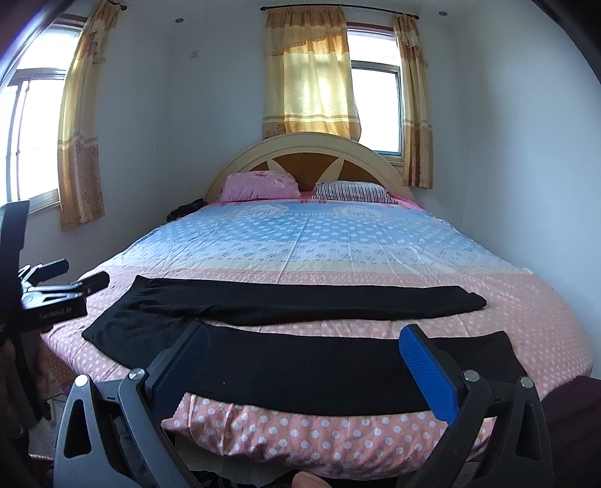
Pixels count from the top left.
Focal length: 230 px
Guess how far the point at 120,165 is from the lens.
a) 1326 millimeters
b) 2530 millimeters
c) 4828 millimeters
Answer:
a
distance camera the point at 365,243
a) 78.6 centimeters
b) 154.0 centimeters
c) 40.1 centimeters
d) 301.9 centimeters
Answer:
a
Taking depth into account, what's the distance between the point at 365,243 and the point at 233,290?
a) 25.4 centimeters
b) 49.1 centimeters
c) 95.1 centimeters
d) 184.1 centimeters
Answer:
b
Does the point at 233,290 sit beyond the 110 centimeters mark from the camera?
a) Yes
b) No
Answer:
b
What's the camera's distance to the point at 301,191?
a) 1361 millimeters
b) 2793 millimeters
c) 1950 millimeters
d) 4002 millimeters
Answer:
c
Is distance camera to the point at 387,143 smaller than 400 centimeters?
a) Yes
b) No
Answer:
a
